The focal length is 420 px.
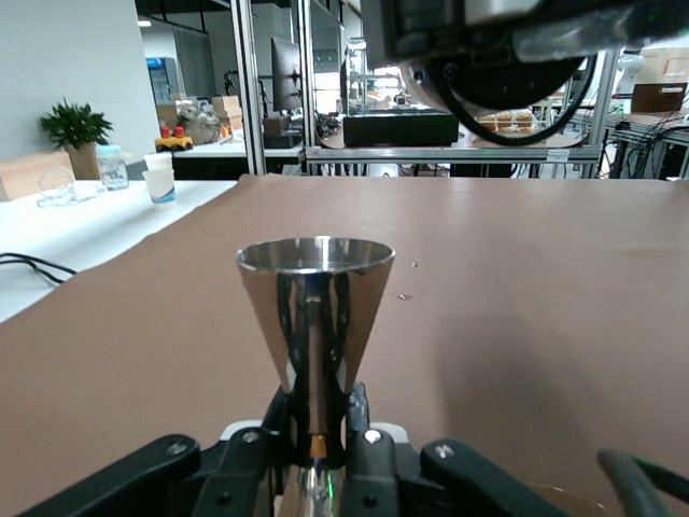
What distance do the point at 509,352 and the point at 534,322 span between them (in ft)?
0.236

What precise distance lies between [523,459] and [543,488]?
0.079 feet

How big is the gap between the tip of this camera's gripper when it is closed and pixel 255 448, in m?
0.055

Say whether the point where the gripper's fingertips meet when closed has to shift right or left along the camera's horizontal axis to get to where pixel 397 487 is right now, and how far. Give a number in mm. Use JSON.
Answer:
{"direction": "right", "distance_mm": 22}

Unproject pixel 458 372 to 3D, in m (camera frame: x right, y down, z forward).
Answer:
(0.101, 0.100, 0.383)

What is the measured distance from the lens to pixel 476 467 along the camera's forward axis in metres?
0.104

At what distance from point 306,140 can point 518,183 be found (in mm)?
1002

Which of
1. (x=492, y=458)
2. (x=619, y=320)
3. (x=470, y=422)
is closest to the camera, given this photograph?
(x=492, y=458)

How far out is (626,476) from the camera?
0.255 m

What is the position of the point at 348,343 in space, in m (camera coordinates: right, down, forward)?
(0.000, 0.022, 0.116)

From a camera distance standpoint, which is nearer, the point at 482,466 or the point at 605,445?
the point at 482,466

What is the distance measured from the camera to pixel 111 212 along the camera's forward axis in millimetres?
945

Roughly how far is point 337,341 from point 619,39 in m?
0.195

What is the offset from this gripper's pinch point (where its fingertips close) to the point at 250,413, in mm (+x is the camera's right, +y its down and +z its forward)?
(-70, 61, 177)

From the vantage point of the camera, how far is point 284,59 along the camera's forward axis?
196.7 cm

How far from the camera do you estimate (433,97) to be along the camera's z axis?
247 millimetres

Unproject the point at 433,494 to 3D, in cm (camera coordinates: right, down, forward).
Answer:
(2.2, 5.9, 10.6)

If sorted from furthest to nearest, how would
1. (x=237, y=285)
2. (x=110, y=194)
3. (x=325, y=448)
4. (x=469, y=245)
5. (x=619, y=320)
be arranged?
(x=110, y=194) > (x=469, y=245) > (x=237, y=285) > (x=619, y=320) > (x=325, y=448)

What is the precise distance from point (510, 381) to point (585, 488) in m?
0.108

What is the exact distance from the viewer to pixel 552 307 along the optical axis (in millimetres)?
488

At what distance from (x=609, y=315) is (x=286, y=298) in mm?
480

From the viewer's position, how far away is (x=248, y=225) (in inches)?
31.99

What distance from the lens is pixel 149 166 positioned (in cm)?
110.5

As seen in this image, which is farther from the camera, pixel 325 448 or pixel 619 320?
pixel 619 320

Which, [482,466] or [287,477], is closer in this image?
[482,466]

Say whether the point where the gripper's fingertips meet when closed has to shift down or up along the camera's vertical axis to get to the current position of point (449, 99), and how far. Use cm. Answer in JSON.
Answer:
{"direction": "up", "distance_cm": 15.7}

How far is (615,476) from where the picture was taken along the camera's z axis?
0.273 meters
